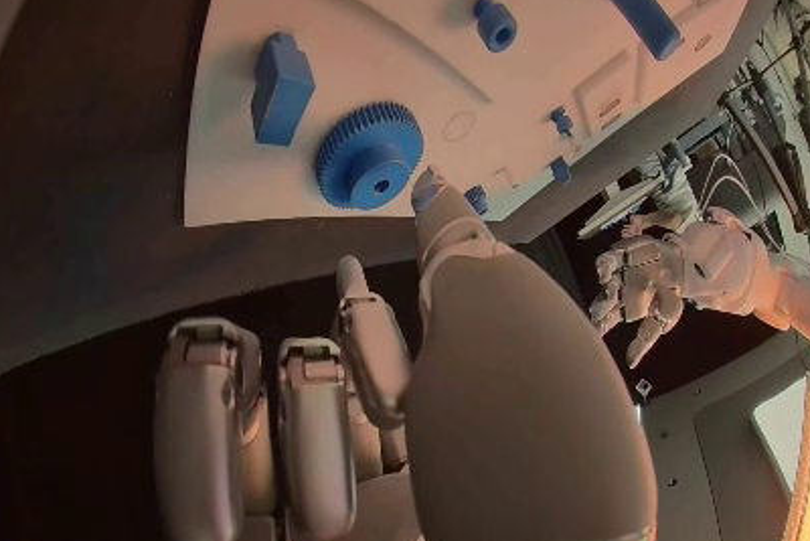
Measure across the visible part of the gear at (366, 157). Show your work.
Physical size ≈ 5.7 cm
Opposite edges: (336, 208), (398, 105)
Apparent size = sqrt((398 - 336)^2 + (208 - 105)^2) = 120 px
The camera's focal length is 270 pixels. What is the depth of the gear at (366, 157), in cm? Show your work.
Depth = focal length * physical size / apparent size = 270 * 5.7 / 120 = 12.8 cm
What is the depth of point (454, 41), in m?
0.090
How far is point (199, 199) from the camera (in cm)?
10.9
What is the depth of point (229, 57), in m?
0.064
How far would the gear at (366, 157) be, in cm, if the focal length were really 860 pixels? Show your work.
Depth = focal length * physical size / apparent size = 860 * 5.7 / 120 = 40.9 cm
